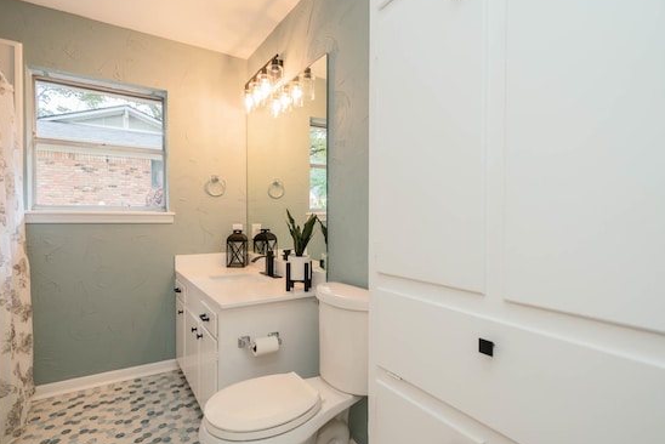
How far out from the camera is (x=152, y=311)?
2.47 metres

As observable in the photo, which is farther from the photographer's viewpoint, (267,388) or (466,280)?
(267,388)

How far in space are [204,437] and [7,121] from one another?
189 cm

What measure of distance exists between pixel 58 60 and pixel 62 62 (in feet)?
0.07

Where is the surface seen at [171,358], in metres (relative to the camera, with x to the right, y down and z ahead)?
(-1.22, 1.03, 2.54)

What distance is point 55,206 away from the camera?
2.26 m

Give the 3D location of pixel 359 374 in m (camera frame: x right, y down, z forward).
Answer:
(0.11, 0.62, 1.38)

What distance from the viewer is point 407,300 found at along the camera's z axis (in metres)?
0.95

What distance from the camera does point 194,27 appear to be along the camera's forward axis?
233 centimetres

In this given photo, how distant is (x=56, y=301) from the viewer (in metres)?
2.19

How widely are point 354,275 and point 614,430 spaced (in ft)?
3.78

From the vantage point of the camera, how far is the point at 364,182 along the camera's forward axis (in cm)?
160

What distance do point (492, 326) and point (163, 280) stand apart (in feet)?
7.85

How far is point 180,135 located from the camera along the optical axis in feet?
8.28

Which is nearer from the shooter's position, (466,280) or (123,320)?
(466,280)

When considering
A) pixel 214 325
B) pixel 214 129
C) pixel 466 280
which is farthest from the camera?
pixel 214 129

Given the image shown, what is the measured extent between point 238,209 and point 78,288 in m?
1.21

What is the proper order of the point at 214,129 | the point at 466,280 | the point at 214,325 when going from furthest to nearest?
1. the point at 214,129
2. the point at 214,325
3. the point at 466,280

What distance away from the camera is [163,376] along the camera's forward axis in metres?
2.43

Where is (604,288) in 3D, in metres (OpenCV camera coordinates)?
(0.45, 0.11, 0.57)

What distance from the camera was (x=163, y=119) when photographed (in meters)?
2.57

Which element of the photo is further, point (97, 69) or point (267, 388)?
point (97, 69)

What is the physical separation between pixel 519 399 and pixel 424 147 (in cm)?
60
